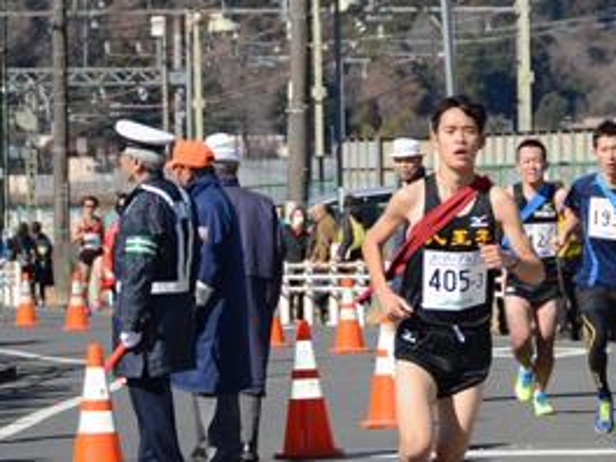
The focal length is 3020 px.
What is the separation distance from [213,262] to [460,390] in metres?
5.08

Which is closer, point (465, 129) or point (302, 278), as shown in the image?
point (465, 129)

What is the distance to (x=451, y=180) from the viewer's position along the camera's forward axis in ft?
39.6

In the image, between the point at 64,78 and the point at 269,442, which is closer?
the point at 269,442

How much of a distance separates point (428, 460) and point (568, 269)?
14869 millimetres

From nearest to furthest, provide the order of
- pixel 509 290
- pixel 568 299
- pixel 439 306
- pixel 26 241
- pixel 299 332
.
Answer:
1. pixel 439 306
2. pixel 509 290
3. pixel 299 332
4. pixel 568 299
5. pixel 26 241

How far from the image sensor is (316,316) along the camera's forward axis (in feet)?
148

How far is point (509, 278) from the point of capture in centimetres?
1304

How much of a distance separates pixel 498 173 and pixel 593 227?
29.3m

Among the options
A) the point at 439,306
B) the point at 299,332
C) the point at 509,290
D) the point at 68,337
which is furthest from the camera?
the point at 68,337

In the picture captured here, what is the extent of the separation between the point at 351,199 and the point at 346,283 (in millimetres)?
6006

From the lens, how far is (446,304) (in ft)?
38.8

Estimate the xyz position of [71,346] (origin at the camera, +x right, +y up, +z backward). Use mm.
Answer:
(-2871, -1400, -36927)

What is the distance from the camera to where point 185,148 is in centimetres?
1684

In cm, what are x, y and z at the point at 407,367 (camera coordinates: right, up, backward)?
(38, -53, -1170)

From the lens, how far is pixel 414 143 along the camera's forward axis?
2100cm

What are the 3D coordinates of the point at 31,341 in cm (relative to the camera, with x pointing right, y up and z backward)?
(-352, -141, -3874)

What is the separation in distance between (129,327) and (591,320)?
12.8ft

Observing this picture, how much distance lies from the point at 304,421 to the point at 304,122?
2589cm

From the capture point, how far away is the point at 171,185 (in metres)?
16.0

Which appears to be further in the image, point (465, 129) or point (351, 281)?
point (351, 281)

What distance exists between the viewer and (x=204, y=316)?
1676 cm

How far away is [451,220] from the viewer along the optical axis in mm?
11928
